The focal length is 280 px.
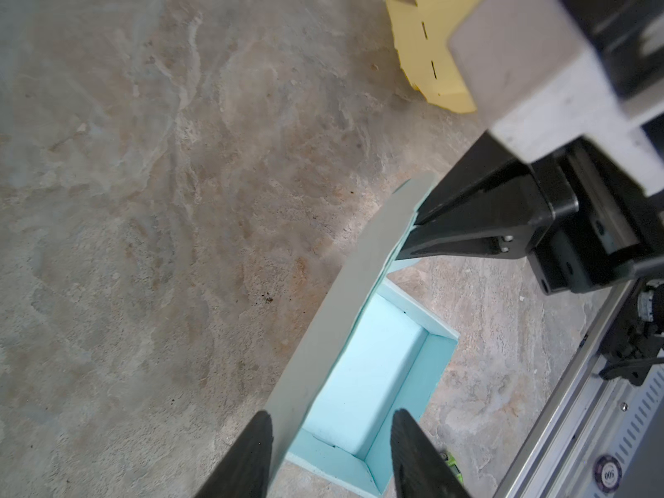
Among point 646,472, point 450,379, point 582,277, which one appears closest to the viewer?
point 582,277

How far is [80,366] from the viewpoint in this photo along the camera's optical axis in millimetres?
224

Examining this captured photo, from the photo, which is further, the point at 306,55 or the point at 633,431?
the point at 633,431

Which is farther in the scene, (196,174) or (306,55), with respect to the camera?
(306,55)

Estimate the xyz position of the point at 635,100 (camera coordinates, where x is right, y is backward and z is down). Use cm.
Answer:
(6.6, -6.2, -3.0)

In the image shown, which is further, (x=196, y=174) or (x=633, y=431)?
(x=633, y=431)

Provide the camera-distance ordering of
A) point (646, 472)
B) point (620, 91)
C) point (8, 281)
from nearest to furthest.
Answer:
point (620, 91) < point (8, 281) < point (646, 472)

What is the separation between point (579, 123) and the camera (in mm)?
66

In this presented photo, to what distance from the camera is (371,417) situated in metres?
0.270

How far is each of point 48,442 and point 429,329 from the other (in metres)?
0.342

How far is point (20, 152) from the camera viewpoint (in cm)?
23.4

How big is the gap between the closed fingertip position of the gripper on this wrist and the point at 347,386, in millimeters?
191

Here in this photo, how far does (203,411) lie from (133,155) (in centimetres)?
22.3

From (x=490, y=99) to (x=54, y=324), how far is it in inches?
12.60

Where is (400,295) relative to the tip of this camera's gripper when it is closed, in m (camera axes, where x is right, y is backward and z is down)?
(0.063, -0.157, -0.016)

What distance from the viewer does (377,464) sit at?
25.1 cm

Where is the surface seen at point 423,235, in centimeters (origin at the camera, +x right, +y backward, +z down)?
(4.9, -14.9, -0.6)

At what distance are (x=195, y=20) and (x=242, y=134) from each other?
0.364ft

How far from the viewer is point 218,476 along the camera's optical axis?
0.063 meters

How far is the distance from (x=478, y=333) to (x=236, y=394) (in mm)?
267

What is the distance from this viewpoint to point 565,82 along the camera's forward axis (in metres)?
0.057

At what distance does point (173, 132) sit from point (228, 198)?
0.074 metres

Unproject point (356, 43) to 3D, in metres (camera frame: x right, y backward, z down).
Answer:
(0.027, -0.320, -0.210)

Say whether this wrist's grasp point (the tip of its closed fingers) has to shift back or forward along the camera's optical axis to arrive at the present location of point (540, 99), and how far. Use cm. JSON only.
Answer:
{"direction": "back", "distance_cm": 3.1}

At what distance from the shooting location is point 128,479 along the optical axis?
0.222 meters

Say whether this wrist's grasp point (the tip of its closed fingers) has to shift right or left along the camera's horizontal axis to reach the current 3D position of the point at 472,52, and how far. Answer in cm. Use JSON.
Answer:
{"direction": "right", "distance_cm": 3.5}

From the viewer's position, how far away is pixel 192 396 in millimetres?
241
